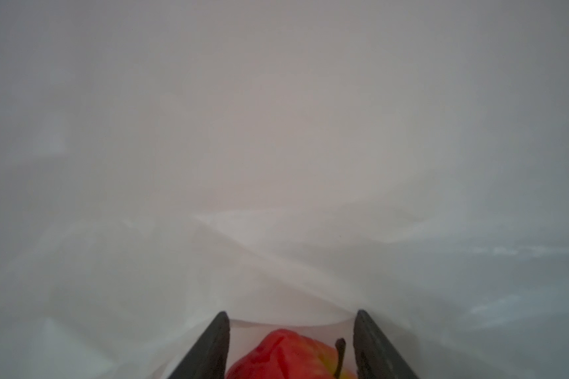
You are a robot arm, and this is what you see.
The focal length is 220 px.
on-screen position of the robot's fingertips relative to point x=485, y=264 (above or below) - below
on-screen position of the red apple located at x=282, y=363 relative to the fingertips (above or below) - below
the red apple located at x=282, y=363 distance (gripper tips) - 1.5 cm
